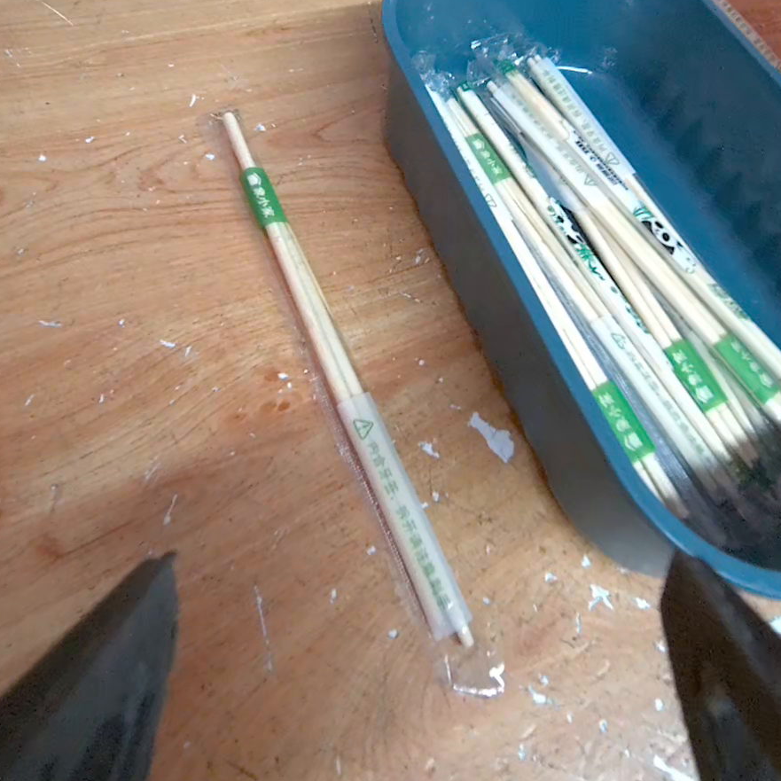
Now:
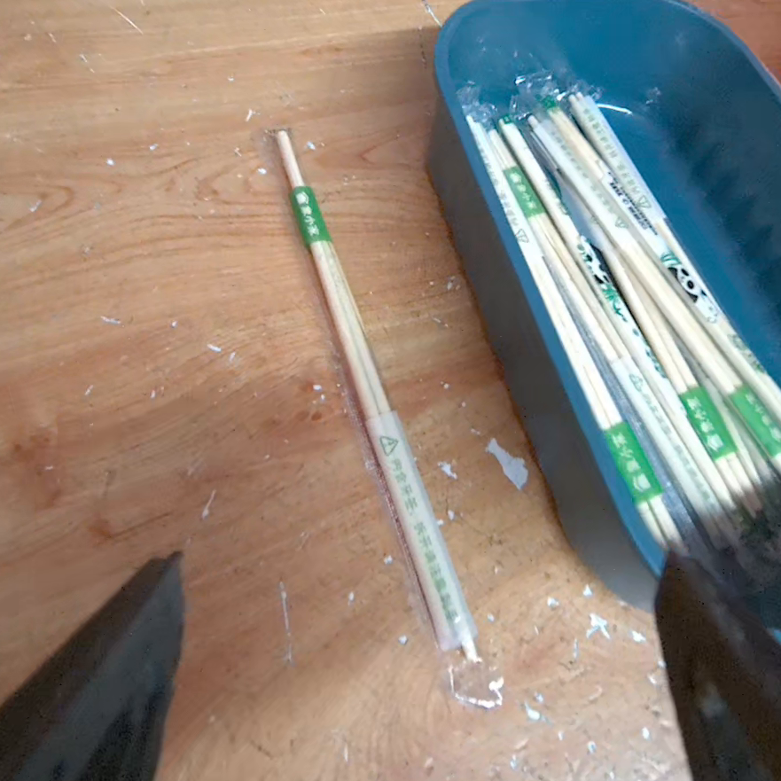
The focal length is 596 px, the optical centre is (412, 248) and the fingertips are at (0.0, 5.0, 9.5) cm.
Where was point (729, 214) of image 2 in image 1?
[698, 165]
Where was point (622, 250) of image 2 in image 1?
[593, 208]
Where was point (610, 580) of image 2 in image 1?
[609, 547]
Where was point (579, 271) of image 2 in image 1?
[551, 233]
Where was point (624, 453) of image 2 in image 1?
[613, 412]
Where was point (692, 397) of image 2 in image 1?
[677, 351]
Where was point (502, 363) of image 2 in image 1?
[478, 333]
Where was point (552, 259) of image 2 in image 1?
[523, 222]
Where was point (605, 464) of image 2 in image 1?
[596, 424]
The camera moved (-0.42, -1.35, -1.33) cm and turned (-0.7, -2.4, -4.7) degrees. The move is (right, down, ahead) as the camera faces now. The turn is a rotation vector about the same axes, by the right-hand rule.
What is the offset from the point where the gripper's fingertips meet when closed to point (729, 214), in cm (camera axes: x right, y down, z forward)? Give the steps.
Same point in image 1: (698, 165)
Lens distortion: small, but non-square pixels can throw off triangulation
Depth ~ 30.0 cm
Right of the camera = (x - centre x) * depth / focal length = (729 - 412) * 30.0 / 596 = 16.0 cm
Down from the camera = (y - centre y) * depth / focal length = (214 - 248) * 30.0 / 596 = -1.7 cm
Offset = (right, down, depth) - fingertips = (16.0, -1.7, 30.0) - (0.0, 5.0, 9.5) = (16.0, -6.7, 20.5) cm
Is that point where the fingertips would close? no
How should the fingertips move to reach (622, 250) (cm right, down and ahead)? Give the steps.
Same point in image 1: (593, 208)
Lens distortion: small, but non-square pixels can throw off triangulation
Depth ~ 27.3 cm
Right of the camera = (x - centre x) * depth / focal length = (622 - 412) * 27.3 / 596 = 9.6 cm
Down from the camera = (y - centre y) * depth / focal length = (250 - 248) * 27.3 / 596 = 0.1 cm
Offset = (right, down, depth) - fingertips = (9.6, 0.1, 27.3) - (0.0, 5.0, 9.5) = (9.6, -4.9, 17.8) cm
Is that point where the fingertips would close? no
